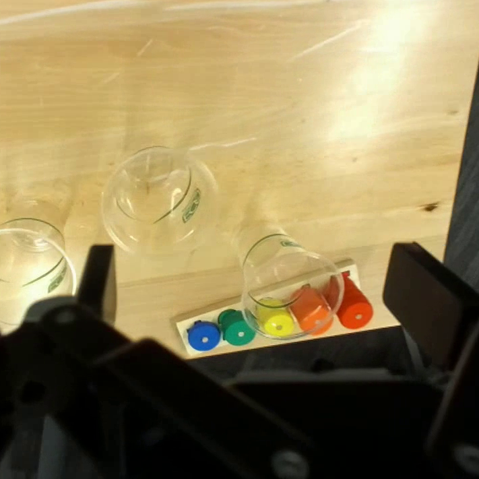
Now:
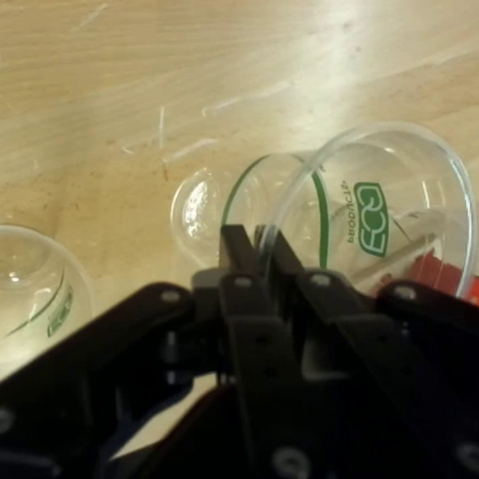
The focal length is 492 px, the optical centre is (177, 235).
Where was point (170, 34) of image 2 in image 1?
[162, 97]
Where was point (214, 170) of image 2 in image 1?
[184, 191]
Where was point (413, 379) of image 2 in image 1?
on the gripper
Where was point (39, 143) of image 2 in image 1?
[62, 158]
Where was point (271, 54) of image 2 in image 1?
[236, 117]
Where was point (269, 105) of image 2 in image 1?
[230, 152]
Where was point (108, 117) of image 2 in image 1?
[111, 147]
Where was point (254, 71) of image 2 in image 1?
[221, 128]
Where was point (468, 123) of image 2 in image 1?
[389, 183]
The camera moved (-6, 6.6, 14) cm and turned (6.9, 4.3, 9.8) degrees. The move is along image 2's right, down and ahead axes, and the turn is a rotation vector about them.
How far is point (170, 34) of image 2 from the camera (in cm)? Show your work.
Match in image 1: (162, 97)
Lens distortion: small
With the camera's turn undone = (162, 97) rotated by (-6.9, -4.3, -9.8) degrees = (108, 166)
Shift in y = 166 - 34 = 132 px
Pixels from centre = 166 - 235 = -69 px
Depth = (focal length * move down - pixels from centre * move ahead) / shift = (492 * 6.6 - (-69) * 14) / 132 = (3247.2 - (-966)) / 132 = 4213.2 / 132 = 31.9 cm
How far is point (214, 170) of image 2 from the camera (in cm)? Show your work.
Match in image 1: (184, 191)
Lens distortion: small
With the camera's turn undone = (184, 191) rotated by (-6.9, -4.3, -9.8) degrees = (145, 253)
Shift in y = 253 - 170 = 83 px
Pixels from centre = 253 - 235 = 18 px
Depth = (focal length * move down - pixels from centre * move ahead) / shift = (492 * 6.6 - 18 * 14) / 83 = (3247.2 - 252) / 83 = 2995.2 / 83 = 36.1 cm
